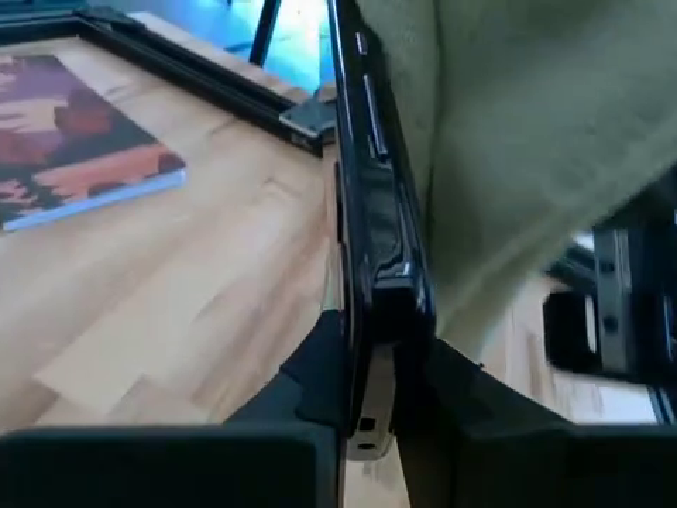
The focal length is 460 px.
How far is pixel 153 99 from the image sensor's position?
1.645 feet

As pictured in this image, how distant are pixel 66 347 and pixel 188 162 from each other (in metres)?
0.23

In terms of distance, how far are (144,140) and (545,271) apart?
43.1 cm

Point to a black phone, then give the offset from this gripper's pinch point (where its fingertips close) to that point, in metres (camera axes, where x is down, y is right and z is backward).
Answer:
[375, 212], offset (-0.027, -0.001, 0.031)

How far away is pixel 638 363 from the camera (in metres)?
0.17

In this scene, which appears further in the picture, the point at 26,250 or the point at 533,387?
the point at 533,387

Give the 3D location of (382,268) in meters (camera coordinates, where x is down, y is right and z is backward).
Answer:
(0.002, 0.007, -0.071)

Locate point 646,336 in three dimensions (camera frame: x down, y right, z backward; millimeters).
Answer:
(30, 111, -166)

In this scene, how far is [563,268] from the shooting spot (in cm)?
50.3

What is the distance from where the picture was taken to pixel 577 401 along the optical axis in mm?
365

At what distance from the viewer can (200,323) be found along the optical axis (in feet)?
0.97

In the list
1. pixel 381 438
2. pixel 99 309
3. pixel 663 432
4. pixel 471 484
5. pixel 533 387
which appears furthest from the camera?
pixel 533 387

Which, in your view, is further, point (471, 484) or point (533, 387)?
point (533, 387)

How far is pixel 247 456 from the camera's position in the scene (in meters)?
0.03

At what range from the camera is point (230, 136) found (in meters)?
0.50

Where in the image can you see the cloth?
[550,141]

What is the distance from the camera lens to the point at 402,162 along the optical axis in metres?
0.09

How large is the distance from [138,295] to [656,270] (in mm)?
278

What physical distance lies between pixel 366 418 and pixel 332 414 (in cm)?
2.4
